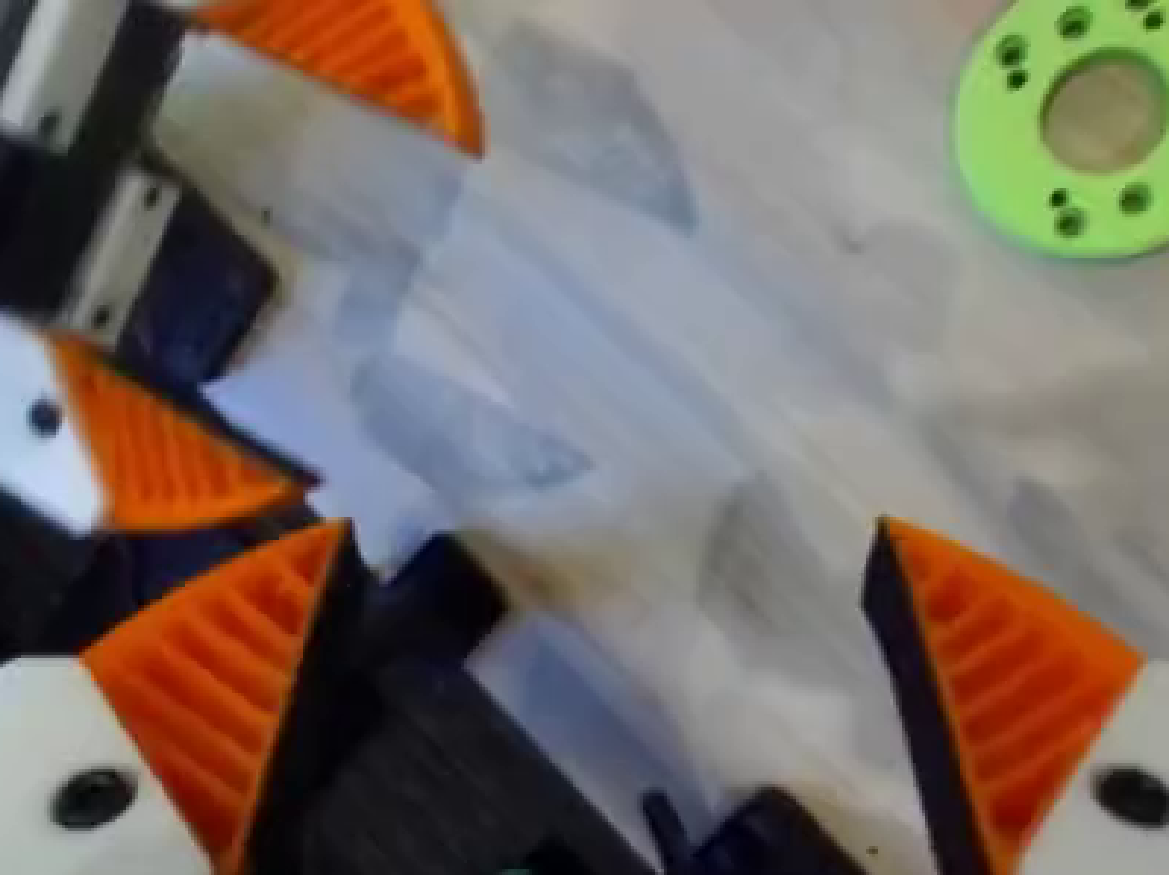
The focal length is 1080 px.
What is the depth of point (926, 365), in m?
0.381
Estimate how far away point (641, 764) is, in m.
0.443
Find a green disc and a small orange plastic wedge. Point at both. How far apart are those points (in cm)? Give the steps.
Green disc: pixel (1085, 215), depth ≈ 34.1 cm
Small orange plastic wedge: pixel (183, 483), depth ≈ 27.9 cm
Gap across the image ≈ 27.6 cm
Depth gap = 34.1 − 27.9 = 6.2 cm
Distance = √(gap across the image² + depth gap²) = √(27.6² + 6.2²) = 28.3 cm
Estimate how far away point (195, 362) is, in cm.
48.8
